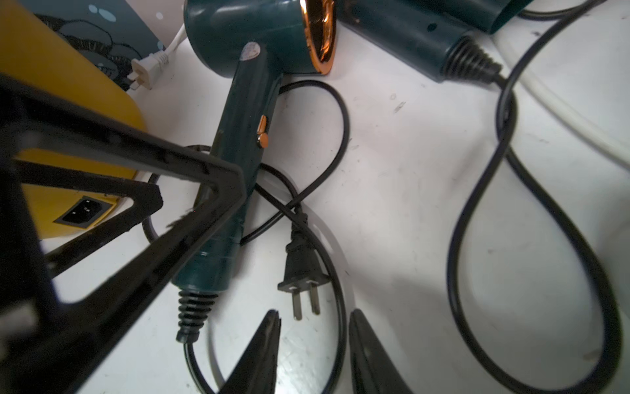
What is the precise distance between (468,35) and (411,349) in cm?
17.9

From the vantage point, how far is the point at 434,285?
12.2cm

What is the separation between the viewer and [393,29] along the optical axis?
166mm

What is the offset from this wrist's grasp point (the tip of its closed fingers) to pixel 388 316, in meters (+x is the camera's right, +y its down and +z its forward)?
(0.041, 0.012, 0.027)

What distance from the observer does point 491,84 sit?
0.15m

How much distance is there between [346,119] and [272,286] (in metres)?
0.13

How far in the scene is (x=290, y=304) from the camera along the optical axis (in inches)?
5.40

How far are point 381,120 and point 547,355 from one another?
14.9cm

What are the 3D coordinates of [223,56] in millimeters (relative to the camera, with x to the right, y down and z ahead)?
(-72, -103, 178)

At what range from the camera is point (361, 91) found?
182mm

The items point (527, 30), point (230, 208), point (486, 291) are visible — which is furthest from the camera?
point (527, 30)

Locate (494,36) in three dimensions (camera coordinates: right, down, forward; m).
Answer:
(0.138, -0.113, 0.168)

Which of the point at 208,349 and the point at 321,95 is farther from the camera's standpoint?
the point at 321,95

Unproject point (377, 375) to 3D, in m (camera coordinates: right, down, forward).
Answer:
(0.018, 0.047, 0.062)

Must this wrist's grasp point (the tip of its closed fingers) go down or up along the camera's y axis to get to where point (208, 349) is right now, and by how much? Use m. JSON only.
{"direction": "down", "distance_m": 0.041}

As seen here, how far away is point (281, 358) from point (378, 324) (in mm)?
59

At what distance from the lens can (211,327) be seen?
0.473ft

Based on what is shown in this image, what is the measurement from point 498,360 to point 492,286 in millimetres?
31

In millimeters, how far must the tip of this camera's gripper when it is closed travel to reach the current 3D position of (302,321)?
43

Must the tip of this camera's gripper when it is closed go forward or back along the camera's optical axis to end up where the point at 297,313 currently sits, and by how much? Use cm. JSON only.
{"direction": "forward", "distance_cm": 3.3}

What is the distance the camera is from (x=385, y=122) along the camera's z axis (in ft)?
0.54

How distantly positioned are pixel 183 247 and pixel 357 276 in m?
0.10

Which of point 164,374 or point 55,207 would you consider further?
point 55,207

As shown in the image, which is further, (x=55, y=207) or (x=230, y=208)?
(x=55, y=207)

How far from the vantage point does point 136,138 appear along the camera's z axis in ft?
0.20

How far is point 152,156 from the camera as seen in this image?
0.07 metres

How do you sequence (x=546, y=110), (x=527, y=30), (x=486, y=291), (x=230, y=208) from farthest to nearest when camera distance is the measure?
(x=527, y=30) → (x=546, y=110) → (x=486, y=291) → (x=230, y=208)
